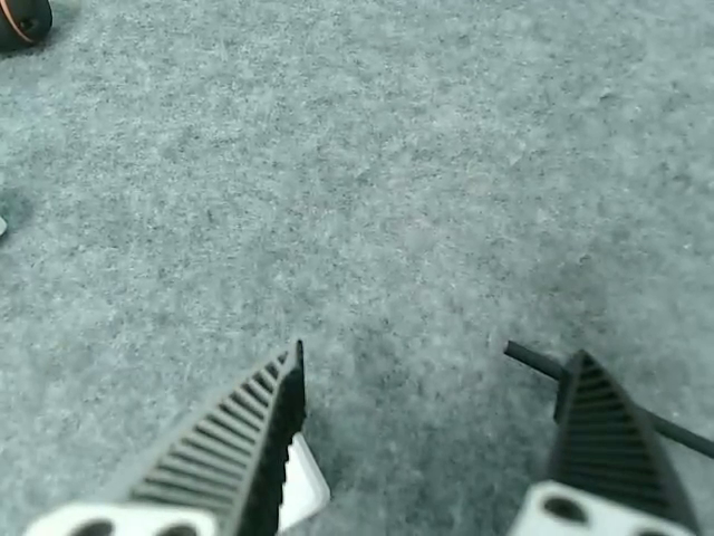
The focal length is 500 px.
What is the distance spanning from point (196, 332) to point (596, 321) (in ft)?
0.462

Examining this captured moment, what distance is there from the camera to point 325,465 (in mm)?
159

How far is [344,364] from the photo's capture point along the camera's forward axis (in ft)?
0.568

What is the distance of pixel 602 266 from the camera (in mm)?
185

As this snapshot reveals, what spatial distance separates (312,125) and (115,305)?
108 mm

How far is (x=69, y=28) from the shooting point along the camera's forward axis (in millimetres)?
251

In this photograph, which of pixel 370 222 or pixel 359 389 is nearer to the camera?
pixel 359 389

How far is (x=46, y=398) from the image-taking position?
0.172 meters

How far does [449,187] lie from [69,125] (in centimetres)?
16.8

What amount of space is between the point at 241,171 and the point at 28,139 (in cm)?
9.8

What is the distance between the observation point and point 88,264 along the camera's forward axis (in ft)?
0.636

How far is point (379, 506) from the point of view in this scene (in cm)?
15.3

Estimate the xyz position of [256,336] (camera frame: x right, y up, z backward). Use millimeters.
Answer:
(-35, -24, -179)

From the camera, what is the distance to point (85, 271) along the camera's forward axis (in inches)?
7.58

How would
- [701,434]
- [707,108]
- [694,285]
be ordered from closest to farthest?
[701,434] → [694,285] → [707,108]

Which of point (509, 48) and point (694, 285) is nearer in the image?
point (694, 285)

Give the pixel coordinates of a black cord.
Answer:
(534, 363)

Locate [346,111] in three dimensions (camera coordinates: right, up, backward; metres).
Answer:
(-0.004, 0.069, -0.220)
